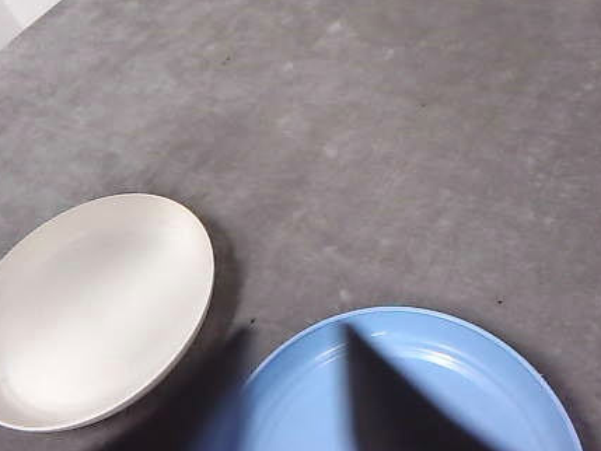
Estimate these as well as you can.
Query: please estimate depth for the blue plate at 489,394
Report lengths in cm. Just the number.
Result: 36.9
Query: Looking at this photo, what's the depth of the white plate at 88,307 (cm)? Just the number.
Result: 49.3
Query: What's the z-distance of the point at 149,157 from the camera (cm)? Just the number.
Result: 59.1
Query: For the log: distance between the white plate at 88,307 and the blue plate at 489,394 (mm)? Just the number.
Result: 301
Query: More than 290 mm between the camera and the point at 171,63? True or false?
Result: True
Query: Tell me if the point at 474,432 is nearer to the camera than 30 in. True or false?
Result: True
